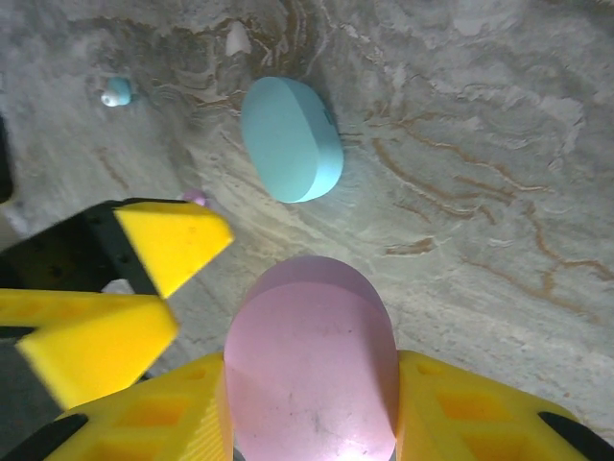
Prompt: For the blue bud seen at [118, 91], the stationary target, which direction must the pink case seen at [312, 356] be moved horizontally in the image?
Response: left

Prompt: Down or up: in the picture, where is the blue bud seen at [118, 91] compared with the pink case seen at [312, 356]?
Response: up

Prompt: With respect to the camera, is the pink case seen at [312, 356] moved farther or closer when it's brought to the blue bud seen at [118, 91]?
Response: farther

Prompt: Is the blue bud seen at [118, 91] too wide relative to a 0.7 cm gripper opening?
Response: yes

